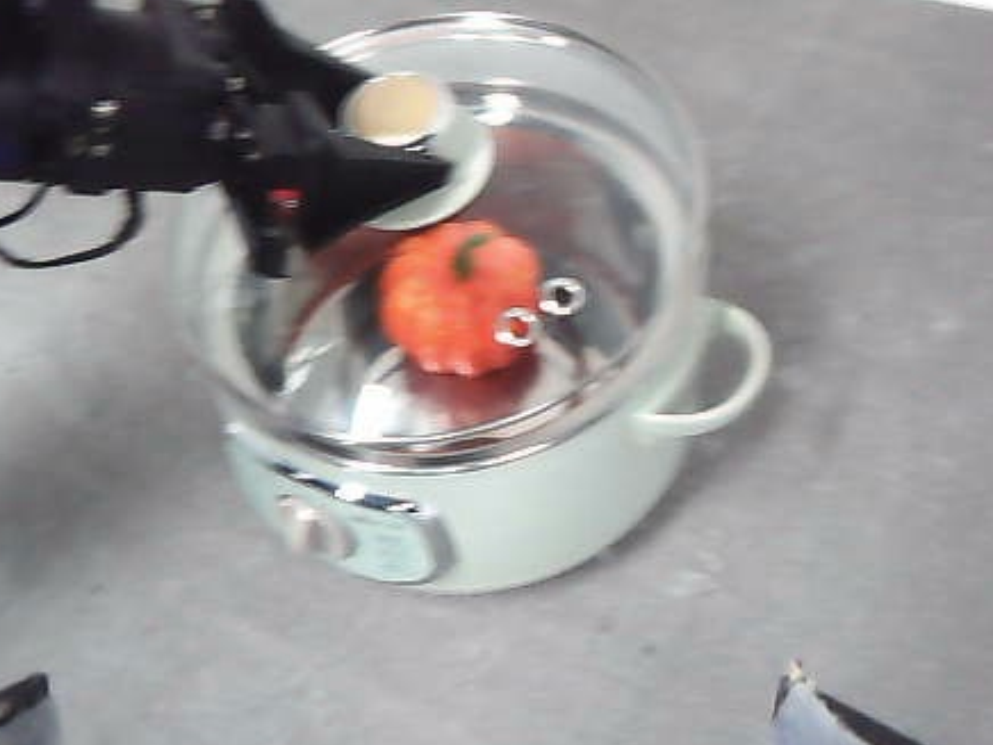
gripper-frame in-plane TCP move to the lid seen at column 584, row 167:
Right by 8.4 centimetres, then up by 4.3 centimetres.
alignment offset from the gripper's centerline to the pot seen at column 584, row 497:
Right by 7.5 centimetres, then down by 9.1 centimetres.
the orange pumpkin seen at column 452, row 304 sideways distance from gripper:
Right by 1.7 centimetres.
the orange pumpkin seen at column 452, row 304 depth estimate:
50.6 centimetres.
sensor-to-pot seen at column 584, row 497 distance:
46.0 centimetres.
